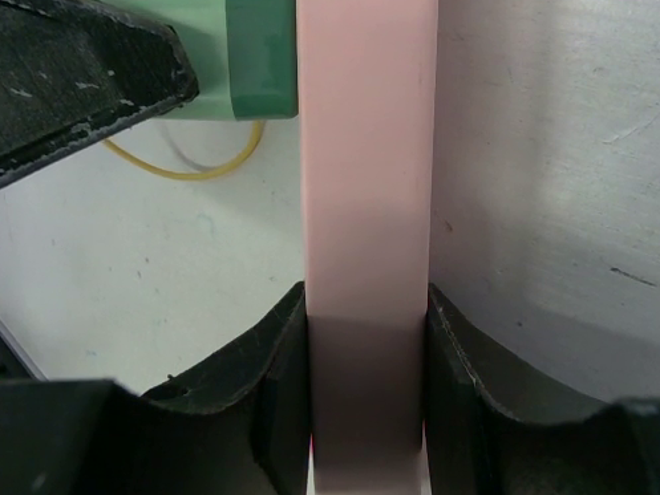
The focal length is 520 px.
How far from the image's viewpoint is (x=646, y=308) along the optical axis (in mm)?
106

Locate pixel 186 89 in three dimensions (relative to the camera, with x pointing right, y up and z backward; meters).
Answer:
(-0.026, 0.029, -0.096)

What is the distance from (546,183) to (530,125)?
0.045ft

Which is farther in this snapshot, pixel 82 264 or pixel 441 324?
pixel 82 264

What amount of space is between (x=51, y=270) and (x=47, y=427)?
0.384 meters

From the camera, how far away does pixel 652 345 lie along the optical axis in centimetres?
10.7

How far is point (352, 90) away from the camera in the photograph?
96mm

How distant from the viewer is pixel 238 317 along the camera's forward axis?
221 mm

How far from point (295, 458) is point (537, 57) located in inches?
3.89

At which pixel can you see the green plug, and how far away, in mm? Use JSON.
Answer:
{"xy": [252, 52], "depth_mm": 100}

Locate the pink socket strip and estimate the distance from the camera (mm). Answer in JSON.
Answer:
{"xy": [367, 105], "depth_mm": 97}

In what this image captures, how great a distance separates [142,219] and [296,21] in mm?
187

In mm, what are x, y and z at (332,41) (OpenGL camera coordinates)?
(1, 37, -94)

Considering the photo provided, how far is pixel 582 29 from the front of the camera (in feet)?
0.331

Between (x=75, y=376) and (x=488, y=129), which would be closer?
(x=488, y=129)

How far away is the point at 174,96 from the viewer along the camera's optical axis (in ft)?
0.315

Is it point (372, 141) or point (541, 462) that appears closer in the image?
point (541, 462)

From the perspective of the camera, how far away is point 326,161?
0.101 metres

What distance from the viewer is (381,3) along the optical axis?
0.091 metres
